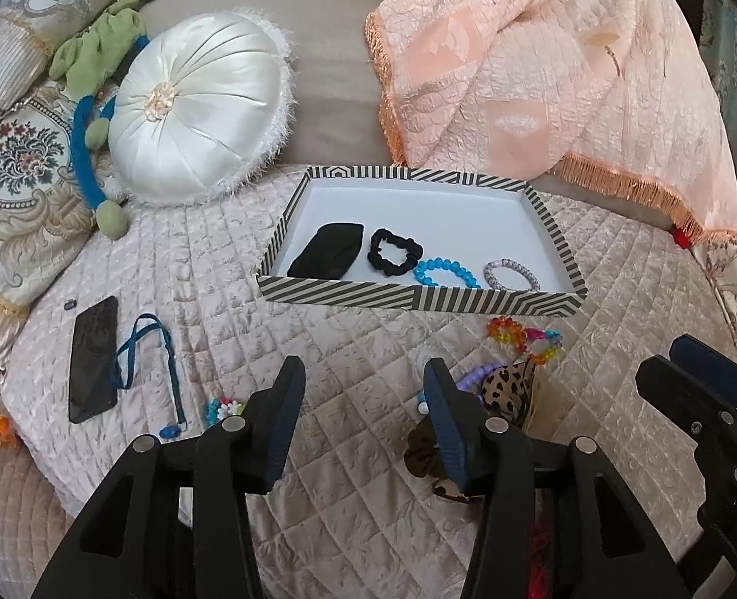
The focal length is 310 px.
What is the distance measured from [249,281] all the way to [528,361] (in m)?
0.283

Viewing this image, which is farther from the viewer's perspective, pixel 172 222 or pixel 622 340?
pixel 172 222

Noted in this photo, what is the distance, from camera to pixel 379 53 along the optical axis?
0.395m

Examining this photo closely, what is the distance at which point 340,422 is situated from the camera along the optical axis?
0.221 m

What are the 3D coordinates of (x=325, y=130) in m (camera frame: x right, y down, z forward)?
(-0.078, -0.311, 0.517)

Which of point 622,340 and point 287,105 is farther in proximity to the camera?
point 287,105

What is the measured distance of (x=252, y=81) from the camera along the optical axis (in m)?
0.361

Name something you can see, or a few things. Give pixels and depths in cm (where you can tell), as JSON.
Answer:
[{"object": "black-and-white striped cardboard tray", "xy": [420, 297], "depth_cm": 28.0}, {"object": "blue beaded bracelet", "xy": [446, 274]}, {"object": "blue lanyard", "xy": [173, 368], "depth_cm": 23.6}, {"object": "black phone", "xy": [93, 358]}, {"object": "pale quilted bedcover", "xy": [347, 346], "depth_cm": 27.1}, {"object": "black fabric pouch", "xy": [329, 258], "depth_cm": 28.4}]

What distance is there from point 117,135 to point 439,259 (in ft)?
1.941

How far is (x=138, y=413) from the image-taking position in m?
0.213

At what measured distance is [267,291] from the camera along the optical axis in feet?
0.956

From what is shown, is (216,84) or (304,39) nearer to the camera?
(216,84)

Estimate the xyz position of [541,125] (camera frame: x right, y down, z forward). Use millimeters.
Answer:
(269, -265, 376)

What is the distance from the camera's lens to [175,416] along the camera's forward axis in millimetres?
215

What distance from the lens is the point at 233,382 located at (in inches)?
9.60

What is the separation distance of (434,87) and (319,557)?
1.827ft

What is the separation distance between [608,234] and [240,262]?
0.542 m

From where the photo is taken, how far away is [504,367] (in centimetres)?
23.2
